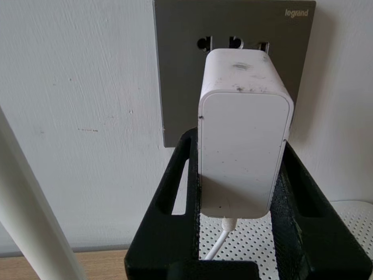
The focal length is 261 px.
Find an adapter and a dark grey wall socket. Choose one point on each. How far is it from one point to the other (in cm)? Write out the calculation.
Adapter: pixel (243, 120), depth ≈ 8.5 cm
Dark grey wall socket: pixel (176, 80), depth ≈ 15.6 cm
Gap in the image plane ≈ 4.4 cm
Depth gap = 15.6 − 8.5 = 7.1 cm
Straight-line distance = √(gap in the image plane² + depth gap²) = √(4.4² + 7.1²) = 8.4 cm
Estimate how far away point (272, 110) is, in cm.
8.3
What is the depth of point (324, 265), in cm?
6.4
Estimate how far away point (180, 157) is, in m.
0.105
